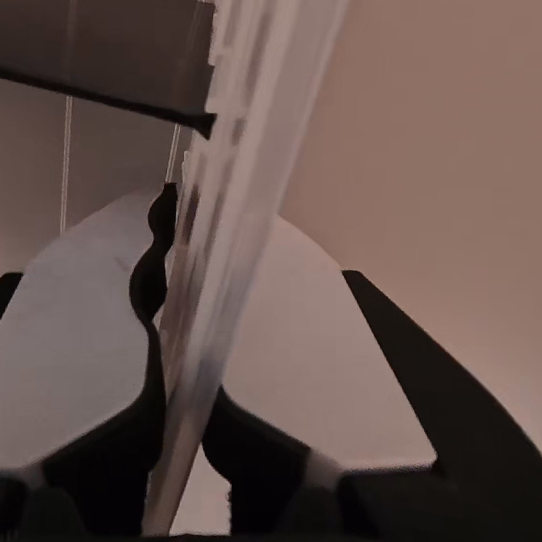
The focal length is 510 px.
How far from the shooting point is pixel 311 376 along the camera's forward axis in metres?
0.080

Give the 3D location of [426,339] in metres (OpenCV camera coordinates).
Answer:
(0.024, 0.010, 0.089)

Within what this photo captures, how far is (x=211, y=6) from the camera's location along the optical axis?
12.7cm

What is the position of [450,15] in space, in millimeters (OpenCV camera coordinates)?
(45, -67, 136)

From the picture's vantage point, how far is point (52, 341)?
0.258 feet

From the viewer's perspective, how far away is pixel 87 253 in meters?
0.096

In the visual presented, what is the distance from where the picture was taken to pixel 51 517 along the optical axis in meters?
0.058

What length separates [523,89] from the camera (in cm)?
14.9

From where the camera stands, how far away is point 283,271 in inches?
3.88

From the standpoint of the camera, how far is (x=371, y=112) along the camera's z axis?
153 mm

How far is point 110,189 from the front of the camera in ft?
0.551
